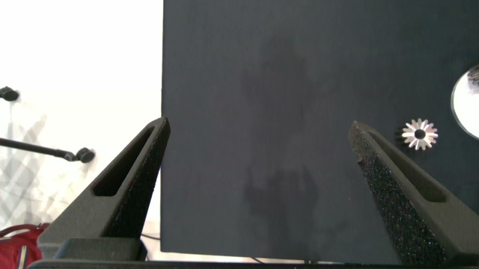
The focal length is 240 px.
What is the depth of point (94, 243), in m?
0.066
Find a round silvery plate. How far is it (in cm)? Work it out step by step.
Pixel: (465, 98)
Edge pixels: (465, 73), (465, 131)
Apparent size = 131 - 73 = 58 px
Actual size ≈ 9.6 cm
Depth = focal length × actual size / apparent size = 240 × 9.6 / 58 = 39.7 cm
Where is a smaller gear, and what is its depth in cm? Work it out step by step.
Pixel: (420, 134)
Edge pixels: (406, 142), (432, 127)
Apparent size = √((432 - 406)² + (142 - 127)²) = 30 px
Actual size ≈ 4.4 cm
Depth = focal length × actual size / apparent size = 240 × 4.4 / 30 = 35.2 cm
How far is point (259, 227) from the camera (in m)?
0.444
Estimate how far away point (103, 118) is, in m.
1.406
